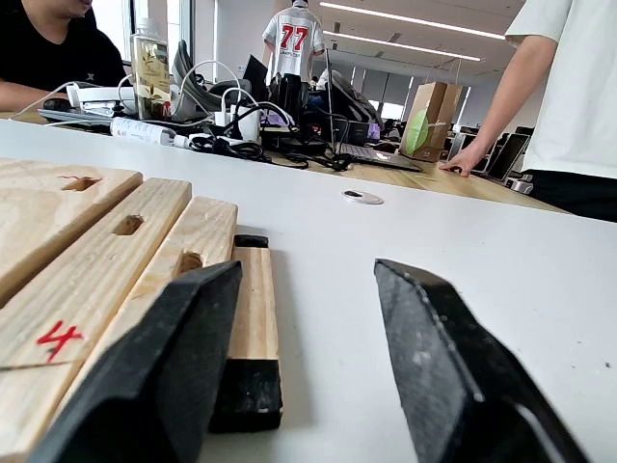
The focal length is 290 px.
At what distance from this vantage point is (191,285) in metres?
0.072

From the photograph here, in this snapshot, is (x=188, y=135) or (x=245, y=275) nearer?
(x=245, y=275)

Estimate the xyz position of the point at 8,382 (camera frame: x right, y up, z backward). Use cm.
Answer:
(-8.0, -3.5, -7.6)

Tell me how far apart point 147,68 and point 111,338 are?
0.650m

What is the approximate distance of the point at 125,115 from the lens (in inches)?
24.35

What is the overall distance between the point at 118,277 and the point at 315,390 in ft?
0.308

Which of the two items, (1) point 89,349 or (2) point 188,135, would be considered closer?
(1) point 89,349

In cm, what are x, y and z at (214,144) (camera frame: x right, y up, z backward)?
(-16.5, 18.3, -51.2)

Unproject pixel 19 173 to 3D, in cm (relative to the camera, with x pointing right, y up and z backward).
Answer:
(-20.4, 5.4, -20.5)

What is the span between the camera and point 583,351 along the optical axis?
17.0cm

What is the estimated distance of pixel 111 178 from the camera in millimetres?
223

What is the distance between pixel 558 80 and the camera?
714 millimetres

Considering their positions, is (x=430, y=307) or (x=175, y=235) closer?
(x=430, y=307)

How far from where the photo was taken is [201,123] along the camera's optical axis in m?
0.646

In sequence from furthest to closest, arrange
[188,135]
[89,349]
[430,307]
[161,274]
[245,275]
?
[188,135] → [245,275] → [161,274] → [89,349] → [430,307]

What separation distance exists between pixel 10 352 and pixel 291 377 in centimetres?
9.0

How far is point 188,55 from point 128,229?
60.8cm

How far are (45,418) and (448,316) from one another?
0.098 metres

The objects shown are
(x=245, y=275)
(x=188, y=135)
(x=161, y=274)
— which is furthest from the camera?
(x=188, y=135)

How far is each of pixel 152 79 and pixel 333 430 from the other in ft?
2.278

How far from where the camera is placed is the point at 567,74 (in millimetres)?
695

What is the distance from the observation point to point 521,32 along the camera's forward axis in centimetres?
75.4

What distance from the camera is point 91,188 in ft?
0.653
